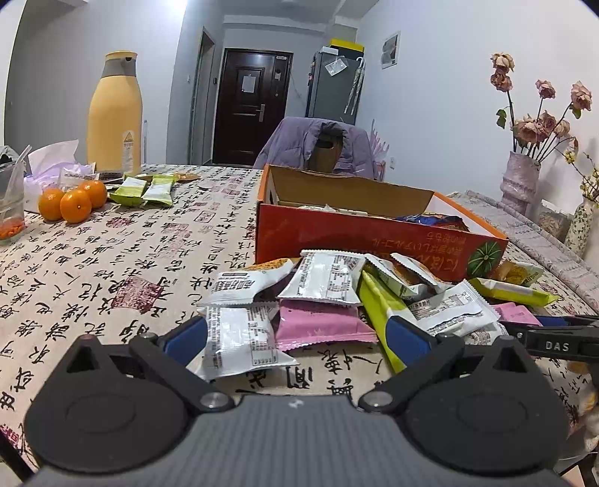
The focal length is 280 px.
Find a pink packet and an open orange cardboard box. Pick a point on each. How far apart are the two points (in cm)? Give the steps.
Pink packet: pixel (318, 322), depth: about 19.1 cm
Open orange cardboard box: pixel (374, 240), depth: about 27.7 cm
Gap in the image plane: about 8.8 cm
Depth gap = 27.7 - 19.1 = 8.6 cm
Total distance = sqrt(gap in the image plane^2 + depth gap^2) = sqrt(8.8^2 + 8.6^2) = 12.3 cm
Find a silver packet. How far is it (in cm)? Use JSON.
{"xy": [243, 337], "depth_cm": 15.9}
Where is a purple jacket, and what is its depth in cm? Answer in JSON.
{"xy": [296, 142], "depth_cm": 124.1}
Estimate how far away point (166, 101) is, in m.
2.211
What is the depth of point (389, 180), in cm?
202.8
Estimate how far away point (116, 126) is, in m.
0.465
